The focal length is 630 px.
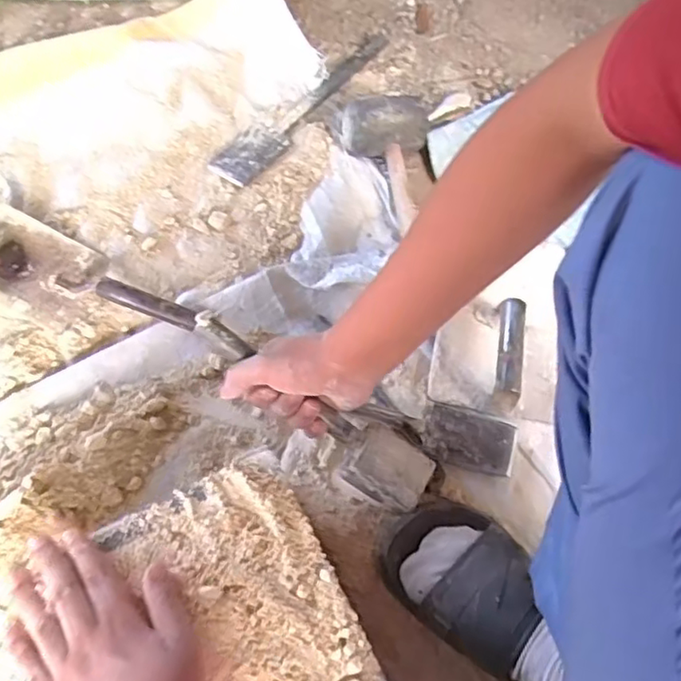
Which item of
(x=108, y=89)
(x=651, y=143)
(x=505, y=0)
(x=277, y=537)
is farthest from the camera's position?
(x=505, y=0)

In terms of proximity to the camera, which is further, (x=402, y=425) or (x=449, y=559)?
(x=402, y=425)

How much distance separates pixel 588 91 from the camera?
1.111 feet

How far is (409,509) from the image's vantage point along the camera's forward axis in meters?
0.605

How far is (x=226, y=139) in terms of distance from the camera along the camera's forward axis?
2.700ft

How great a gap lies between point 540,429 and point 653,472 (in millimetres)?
399

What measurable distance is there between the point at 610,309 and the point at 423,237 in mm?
175

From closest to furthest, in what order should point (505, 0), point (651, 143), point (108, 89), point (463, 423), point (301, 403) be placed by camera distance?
point (651, 143) → point (301, 403) → point (463, 423) → point (108, 89) → point (505, 0)

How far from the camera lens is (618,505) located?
0.301 metres

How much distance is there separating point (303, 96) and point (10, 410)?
0.528 meters

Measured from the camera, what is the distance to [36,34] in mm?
871

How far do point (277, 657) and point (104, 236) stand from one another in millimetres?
517

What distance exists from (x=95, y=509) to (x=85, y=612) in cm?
16.8

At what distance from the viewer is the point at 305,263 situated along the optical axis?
726mm

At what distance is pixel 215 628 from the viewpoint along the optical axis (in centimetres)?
46.4

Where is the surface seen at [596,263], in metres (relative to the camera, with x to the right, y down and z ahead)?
(0.122, -0.037, 0.304)

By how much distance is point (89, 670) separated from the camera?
1.369 ft

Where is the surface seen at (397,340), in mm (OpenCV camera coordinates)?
(45, 0, 502)

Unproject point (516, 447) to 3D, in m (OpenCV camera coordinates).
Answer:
(0.182, 0.111, 0.663)

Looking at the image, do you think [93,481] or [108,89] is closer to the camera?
[93,481]

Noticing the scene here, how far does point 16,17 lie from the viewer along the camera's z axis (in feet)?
2.875

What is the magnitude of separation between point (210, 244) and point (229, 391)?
0.260 meters
